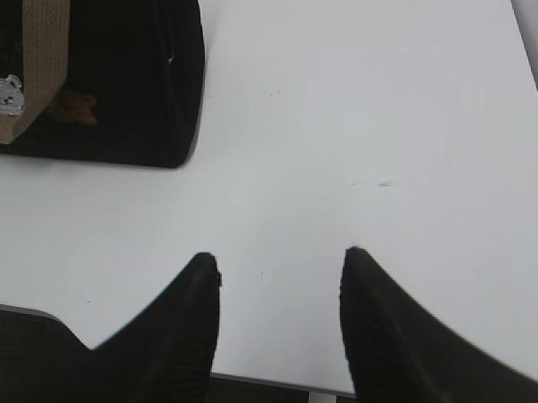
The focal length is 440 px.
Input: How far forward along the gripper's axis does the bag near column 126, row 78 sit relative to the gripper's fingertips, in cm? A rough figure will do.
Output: 21
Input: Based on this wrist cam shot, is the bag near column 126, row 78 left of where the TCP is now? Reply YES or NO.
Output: YES
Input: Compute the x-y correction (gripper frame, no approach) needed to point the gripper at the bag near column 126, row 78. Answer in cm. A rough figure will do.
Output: left by 10, then up by 2
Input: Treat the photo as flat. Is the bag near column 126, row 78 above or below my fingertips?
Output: above
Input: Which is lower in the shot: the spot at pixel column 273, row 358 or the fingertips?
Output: the spot at pixel column 273, row 358
